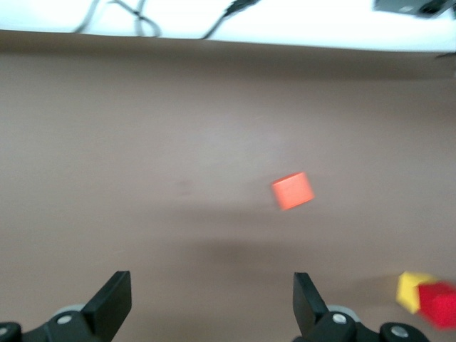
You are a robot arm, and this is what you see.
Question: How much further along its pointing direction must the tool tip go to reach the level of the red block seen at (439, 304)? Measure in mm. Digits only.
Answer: 247

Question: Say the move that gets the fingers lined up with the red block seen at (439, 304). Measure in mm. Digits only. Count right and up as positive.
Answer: [333, -162]

